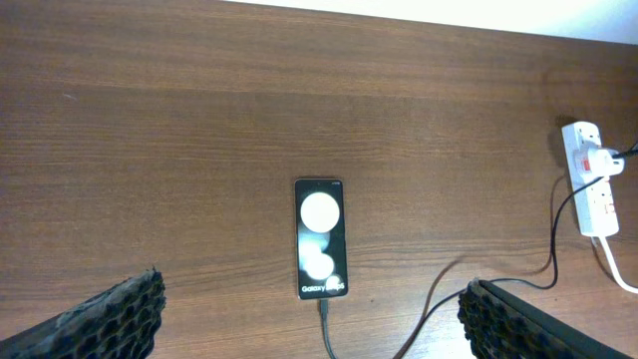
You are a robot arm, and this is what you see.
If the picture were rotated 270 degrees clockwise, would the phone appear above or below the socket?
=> below
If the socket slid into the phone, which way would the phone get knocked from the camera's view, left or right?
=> left
